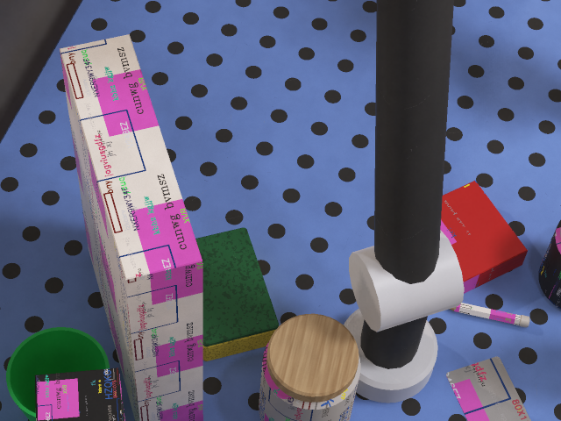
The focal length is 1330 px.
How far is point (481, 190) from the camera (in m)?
1.284
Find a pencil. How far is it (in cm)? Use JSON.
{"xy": [493, 314], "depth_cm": 123.4}
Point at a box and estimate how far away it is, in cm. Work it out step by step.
Pixel: (479, 236)
Opposite edges: (456, 189), (498, 276)
Size in pixels = √((498 − 456)² + (276 − 189)²) = 97 px
True size ≈ 9.3 cm
Distance from the camera = focal length × true size ÷ size in pixels = 1330 × 9.3 ÷ 97 = 127.5 cm
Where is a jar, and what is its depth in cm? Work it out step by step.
Pixel: (309, 371)
Opposite edges: (262, 367), (360, 367)
Size in pixels = 360 − 262 = 98 px
True size ≈ 8.1 cm
Distance from the camera = focal length × true size ÷ size in pixels = 1330 × 8.1 ÷ 98 = 109.9 cm
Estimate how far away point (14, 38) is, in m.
1.360
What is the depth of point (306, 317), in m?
1.104
